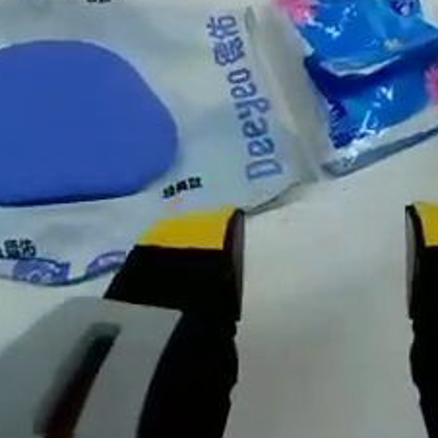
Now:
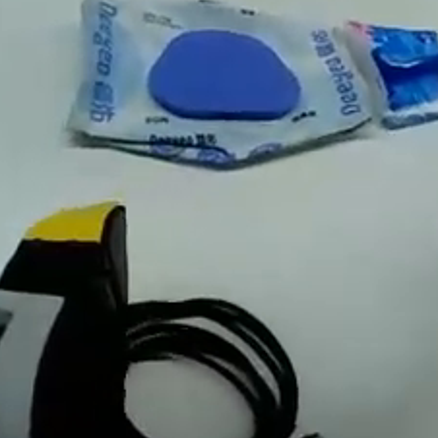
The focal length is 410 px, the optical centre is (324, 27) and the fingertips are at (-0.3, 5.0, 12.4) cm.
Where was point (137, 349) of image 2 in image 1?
out of view
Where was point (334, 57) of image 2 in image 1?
[242, 67]
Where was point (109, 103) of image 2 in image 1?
out of view
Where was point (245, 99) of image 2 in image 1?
[84, 164]
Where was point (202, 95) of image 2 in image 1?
[18, 166]
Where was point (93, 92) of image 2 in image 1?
out of view
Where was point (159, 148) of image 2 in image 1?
out of view
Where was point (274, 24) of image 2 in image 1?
[138, 15]
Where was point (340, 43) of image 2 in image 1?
[254, 40]
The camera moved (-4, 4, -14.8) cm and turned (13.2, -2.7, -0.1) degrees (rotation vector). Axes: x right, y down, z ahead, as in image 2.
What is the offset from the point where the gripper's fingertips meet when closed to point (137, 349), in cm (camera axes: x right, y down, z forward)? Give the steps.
In image 1: out of view, so can't triangulate
Depth by eye ≈ 13.7 cm
Right of the camera ≈ -9.2 cm
Down from the camera ≈ 15.8 cm
From the fingertips = (right, down, depth) − fingertips = (-9.2, 15.8, 13.7) − (-0.3, 5.0, 12.4) = (-8.9, 10.8, 1.3) cm
Between the fingers? no
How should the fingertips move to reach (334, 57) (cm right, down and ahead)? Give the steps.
In image 1: (242, 67)
Lens distortion: small
With the camera's turn undone = (242, 67) rotated by (-13.2, 2.7, 0.1) degrees = (258, 165)
Disparity in y = 165 − 57 = 108 px
Pixels from centre = 165 − 27 = 138 px
Depth = (focal length × move down − pixels from centre × move ahead) / disparity = (410 × 4 − 138 × (-14.8)) / 108 = (1640 − (-2042.4)) / 108 = 3682.4 / 108 = 34.1 cm
Right of the camera = (x − centre x) × depth / focal length = (334 − 324) × 34.1 / 410 = 0.8 cm
Down from the camera = (y − centre y) × depth / focal length = (57 − 27) × 34.1 / 410 = 2.5 cm
From the fingertips = (right, down, depth) − fingertips = (0.8, 2.5, 34.1) − (-0.3, 5.0, 12.4) = (1.1, -2.5, 21.7) cm
Between the fingers? no
